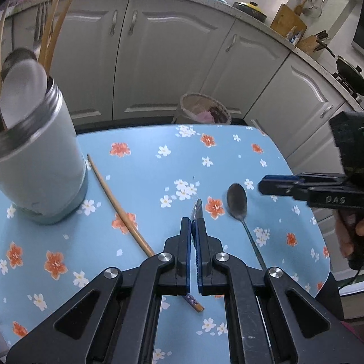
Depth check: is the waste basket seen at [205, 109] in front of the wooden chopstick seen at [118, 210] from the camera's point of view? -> No
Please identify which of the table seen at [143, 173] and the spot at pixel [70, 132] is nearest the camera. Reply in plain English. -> Depth-wise, of the table seen at [143, 173] and the spot at pixel [70, 132], the nearer is the spot at pixel [70, 132].
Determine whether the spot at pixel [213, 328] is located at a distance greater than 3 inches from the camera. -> Yes
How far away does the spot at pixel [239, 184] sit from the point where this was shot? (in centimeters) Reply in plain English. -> The spot at pixel [239, 184] appears at a camera distance of 25.3 centimeters.
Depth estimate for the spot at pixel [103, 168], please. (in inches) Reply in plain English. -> The z-distance from the camera to the spot at pixel [103, 168] is 8.2 inches.
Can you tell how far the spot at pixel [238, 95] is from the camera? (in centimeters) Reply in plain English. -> The z-distance from the camera to the spot at pixel [238, 95] is 96.3 centimeters.
